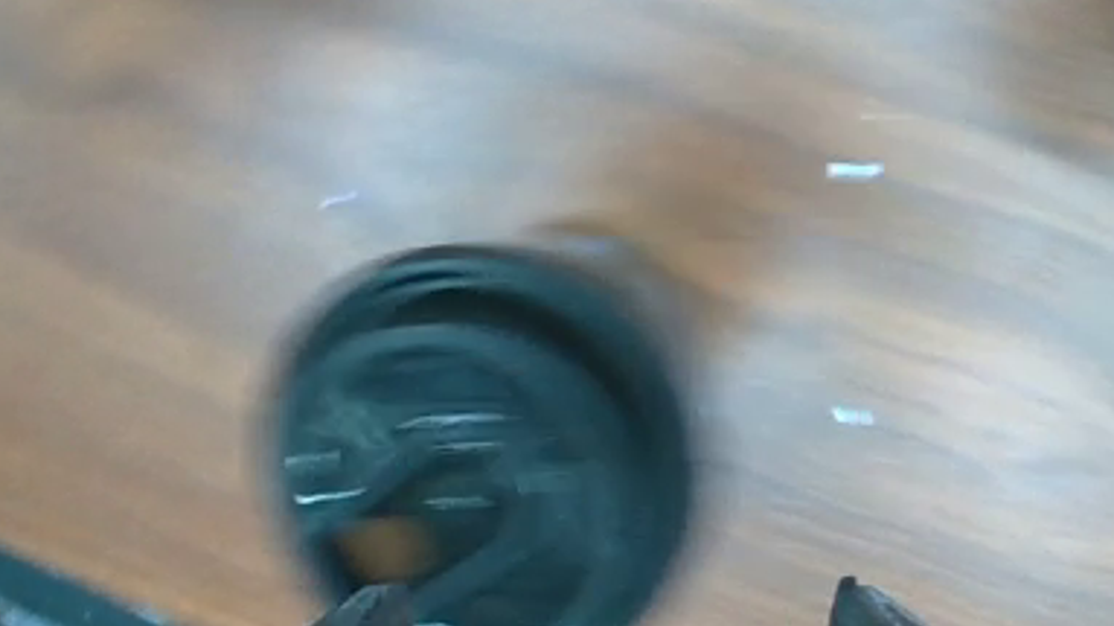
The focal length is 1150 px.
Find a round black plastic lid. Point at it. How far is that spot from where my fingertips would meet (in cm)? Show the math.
Where the fingertips would meet: at (617, 601), depth ≈ 14.9 cm
Round black plastic lid: at (478, 409), depth ≈ 20.5 cm
Forward = object depth - fingertip depth = 20.5 - 14.9 = 5.6 cm
Right of the fingertips ≈ -2.5 cm
Down from the fingertips ≈ -2.8 cm
Straight-line distance = sqrt(forward^2 + right^2 + down^2) = sqrt(5.6^2 + (-2.5)^2 + (-2.8)^2) = 6.7 cm
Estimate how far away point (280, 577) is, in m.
0.359
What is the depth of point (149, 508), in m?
0.357
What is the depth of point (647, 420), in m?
0.209
